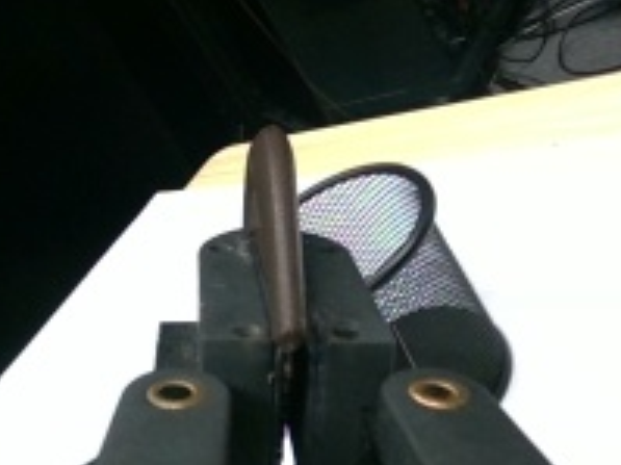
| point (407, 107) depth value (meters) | 1.8 |
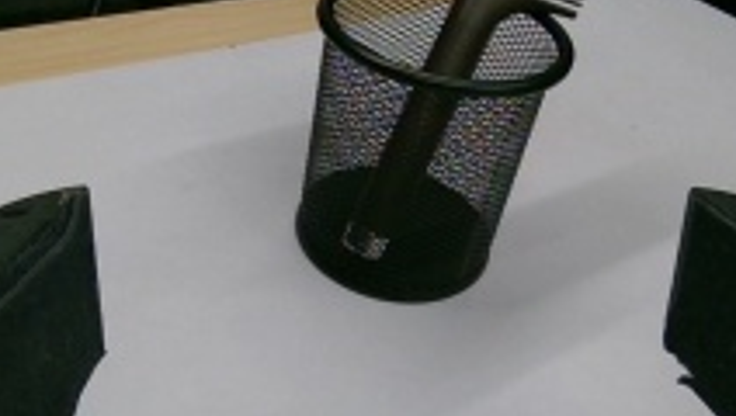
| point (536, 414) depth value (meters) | 0.3 |
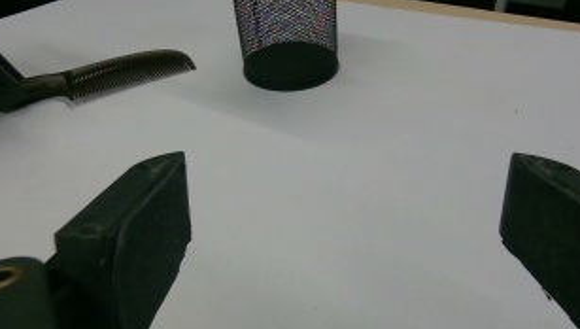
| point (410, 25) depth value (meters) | 0.4 |
